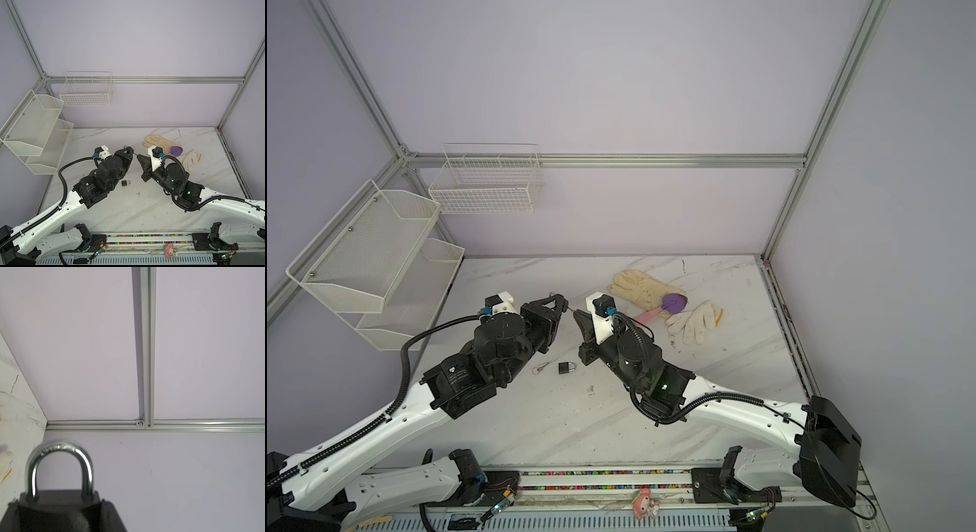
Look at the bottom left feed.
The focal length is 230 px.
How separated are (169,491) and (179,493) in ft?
0.09

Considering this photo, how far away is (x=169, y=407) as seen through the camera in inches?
33.17

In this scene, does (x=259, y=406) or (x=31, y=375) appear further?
(x=259, y=406)

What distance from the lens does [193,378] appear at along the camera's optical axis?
0.74 meters

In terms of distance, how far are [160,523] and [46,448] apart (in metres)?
0.74

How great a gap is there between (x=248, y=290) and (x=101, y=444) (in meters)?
0.60

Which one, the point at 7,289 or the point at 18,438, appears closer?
the point at 7,289

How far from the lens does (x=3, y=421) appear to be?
561mm

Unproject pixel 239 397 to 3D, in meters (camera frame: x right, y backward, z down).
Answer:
(0.293, -0.814, -0.008)

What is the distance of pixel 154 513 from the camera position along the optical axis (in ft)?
2.51

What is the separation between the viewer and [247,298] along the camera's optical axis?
56.2cm

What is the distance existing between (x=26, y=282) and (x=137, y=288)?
25.2 centimetres

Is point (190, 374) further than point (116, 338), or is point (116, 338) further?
point (190, 374)

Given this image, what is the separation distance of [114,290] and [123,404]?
0.40 m

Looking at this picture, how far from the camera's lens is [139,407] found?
857mm

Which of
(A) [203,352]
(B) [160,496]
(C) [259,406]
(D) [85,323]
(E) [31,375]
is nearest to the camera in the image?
(D) [85,323]

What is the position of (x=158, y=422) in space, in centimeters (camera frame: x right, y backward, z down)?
(8.0, -89.7, 7.3)

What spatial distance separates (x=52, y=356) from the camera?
2.162 feet

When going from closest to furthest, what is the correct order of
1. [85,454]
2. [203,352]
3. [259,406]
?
1. [85,454]
2. [203,352]
3. [259,406]

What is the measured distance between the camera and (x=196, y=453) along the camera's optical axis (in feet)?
2.85

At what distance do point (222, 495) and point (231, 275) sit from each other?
1.841 ft

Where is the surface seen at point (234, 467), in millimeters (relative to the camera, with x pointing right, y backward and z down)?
(288, -845, 189)

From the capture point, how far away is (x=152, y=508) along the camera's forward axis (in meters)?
0.77
